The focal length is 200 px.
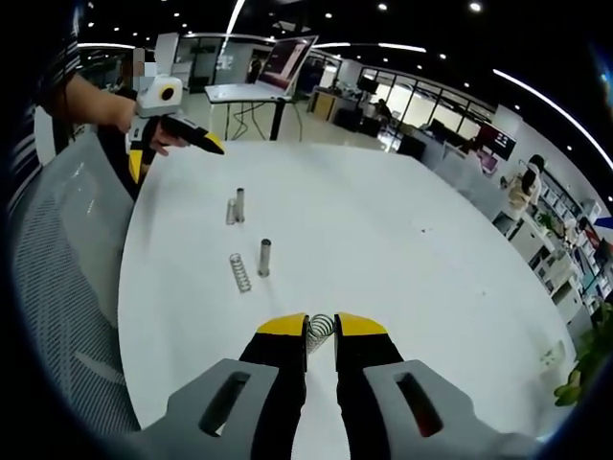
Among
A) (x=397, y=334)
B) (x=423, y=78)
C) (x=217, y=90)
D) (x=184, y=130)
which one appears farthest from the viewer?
(x=423, y=78)

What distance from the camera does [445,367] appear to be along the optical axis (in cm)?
19.0

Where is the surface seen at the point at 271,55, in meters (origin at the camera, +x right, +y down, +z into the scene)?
(-0.193, -0.758, 0.639)

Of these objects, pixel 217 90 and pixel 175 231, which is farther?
pixel 217 90

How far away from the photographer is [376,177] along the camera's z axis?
0.619 m

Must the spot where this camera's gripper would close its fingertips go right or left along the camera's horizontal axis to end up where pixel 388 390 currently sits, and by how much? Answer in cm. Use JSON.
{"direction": "right", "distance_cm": 1.8}

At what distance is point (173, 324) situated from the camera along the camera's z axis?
0.165m

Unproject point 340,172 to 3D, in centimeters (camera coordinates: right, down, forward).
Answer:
(7.3, -15.9, 56.8)

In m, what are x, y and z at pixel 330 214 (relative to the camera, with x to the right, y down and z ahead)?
(0.031, -0.025, 0.396)

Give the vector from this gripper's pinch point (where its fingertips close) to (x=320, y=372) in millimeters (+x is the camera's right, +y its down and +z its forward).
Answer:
(1, 91, 48)

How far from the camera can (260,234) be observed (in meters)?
0.306

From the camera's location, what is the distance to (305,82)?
4437 millimetres

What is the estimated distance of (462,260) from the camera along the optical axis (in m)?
0.401

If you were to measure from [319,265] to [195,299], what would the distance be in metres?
0.175

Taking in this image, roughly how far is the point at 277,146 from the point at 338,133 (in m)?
3.928

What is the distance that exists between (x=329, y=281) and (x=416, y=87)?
6.243 metres

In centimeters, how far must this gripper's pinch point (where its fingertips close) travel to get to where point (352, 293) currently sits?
15.1

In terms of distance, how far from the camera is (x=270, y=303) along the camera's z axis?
22.5 centimetres

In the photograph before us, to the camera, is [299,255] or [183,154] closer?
[299,255]

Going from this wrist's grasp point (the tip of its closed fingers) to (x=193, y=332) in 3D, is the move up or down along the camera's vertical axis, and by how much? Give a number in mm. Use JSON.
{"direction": "down", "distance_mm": 51}

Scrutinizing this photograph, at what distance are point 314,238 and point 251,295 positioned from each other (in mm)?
145

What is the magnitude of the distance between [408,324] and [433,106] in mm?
5914

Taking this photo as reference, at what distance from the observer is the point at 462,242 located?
0.464 meters

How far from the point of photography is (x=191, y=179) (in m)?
0.368

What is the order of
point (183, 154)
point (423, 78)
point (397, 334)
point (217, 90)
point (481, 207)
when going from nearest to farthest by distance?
point (397, 334) → point (183, 154) → point (217, 90) → point (481, 207) → point (423, 78)

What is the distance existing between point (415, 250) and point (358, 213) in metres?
0.144

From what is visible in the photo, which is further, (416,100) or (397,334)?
(416,100)
